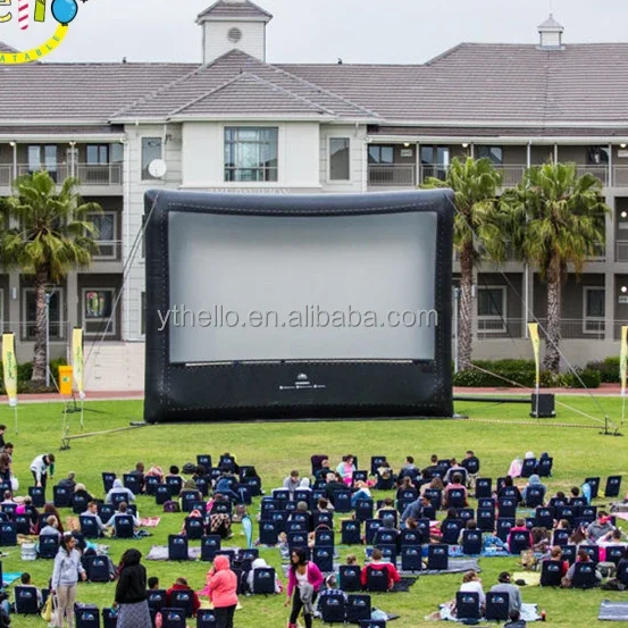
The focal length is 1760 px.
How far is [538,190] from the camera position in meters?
66.3

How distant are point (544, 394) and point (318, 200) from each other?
21377 millimetres

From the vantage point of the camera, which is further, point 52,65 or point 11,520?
point 52,65

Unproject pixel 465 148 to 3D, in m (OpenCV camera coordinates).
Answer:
(6.02, -6.60, 70.20)

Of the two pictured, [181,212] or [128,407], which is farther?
[128,407]

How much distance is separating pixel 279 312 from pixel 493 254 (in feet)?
103

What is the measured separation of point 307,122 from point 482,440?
20676 mm

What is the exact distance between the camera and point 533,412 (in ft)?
176

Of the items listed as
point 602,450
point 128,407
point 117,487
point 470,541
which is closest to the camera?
point 470,541

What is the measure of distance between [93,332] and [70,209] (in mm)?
6560

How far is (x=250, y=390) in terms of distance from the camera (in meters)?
34.4

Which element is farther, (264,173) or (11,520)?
(264,173)

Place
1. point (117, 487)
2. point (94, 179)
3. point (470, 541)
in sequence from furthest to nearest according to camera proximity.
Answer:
point (94, 179)
point (117, 487)
point (470, 541)

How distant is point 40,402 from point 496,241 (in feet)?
57.9

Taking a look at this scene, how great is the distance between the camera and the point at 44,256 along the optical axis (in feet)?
209

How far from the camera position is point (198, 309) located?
111 ft

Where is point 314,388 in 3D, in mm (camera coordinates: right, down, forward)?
(0, 1470, 34530)

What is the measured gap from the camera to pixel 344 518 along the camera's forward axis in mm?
36498

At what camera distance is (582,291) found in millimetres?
70543

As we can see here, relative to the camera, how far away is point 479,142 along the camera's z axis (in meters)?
69.7

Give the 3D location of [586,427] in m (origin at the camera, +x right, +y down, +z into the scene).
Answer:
(8.01, 3.34, 51.79)

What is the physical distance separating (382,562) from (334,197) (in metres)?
7.73

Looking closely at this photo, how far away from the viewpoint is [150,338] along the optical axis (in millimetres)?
33971
